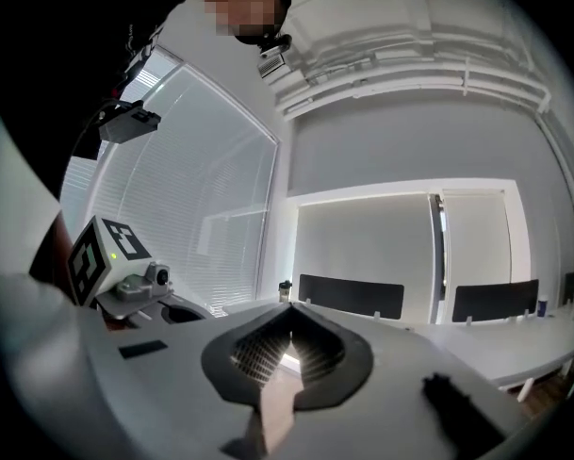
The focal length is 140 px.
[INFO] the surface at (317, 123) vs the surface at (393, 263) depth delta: 0.70 m
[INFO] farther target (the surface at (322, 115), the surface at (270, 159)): The surface at (322, 115)
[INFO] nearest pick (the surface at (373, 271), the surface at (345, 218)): The surface at (373, 271)
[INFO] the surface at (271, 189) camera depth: 1.38 m
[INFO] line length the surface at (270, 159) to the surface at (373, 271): 1.46 m
